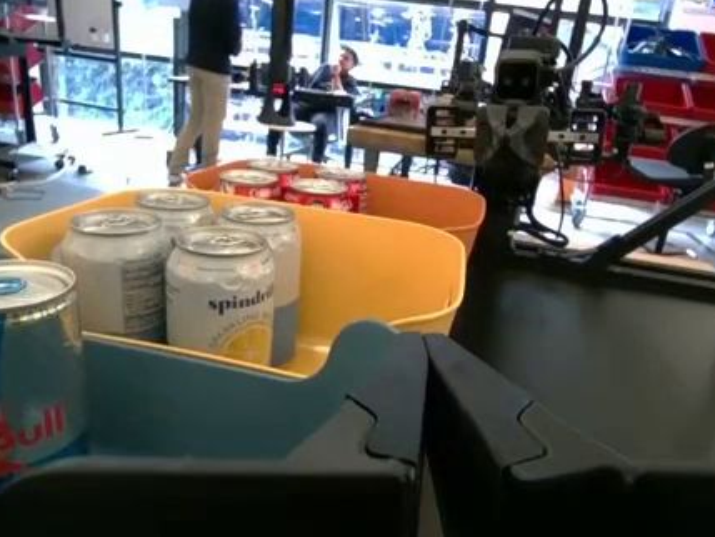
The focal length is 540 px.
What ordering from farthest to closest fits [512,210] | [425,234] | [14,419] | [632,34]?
[632,34] → [512,210] → [425,234] → [14,419]

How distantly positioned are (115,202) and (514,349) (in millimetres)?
385

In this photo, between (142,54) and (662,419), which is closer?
(662,419)

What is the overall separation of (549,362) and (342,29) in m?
3.536

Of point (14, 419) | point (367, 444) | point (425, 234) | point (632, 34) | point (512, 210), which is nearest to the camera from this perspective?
point (367, 444)

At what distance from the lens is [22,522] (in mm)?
37

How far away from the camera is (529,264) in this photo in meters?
0.751

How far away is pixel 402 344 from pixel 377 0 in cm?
387.0

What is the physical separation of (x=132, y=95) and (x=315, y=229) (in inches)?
163.59

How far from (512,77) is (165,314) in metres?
0.425

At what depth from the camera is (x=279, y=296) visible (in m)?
0.396

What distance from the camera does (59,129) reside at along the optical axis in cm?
419.3

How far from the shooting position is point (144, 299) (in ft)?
1.147

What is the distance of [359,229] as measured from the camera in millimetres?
443

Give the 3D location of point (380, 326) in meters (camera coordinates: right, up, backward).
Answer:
(0.012, -0.028, -0.268)

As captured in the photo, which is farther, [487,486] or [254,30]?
[254,30]

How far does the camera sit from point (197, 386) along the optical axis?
0.308 metres

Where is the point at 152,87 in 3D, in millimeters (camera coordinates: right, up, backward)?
(-1519, 1341, -4018)

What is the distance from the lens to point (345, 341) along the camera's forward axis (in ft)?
0.920

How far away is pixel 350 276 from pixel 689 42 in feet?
11.917

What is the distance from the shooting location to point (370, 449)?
0.061 m

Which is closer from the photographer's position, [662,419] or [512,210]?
[662,419]

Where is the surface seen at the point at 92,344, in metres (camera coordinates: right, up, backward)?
(-0.152, -0.044, -0.312)
